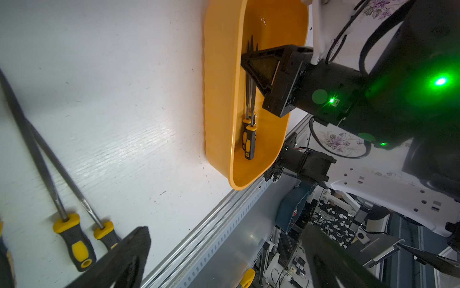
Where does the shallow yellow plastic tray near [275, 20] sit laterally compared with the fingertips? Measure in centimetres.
Right by 7.6 cm.
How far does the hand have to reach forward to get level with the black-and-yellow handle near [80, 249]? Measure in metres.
0.030 m.
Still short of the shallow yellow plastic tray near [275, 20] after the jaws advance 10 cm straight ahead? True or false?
True.
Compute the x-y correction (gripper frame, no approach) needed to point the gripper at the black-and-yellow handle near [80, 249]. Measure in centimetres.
Left by 13.8 cm and down by 6.5 cm.
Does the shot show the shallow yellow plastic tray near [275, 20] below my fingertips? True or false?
False.
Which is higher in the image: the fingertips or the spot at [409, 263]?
The fingertips.
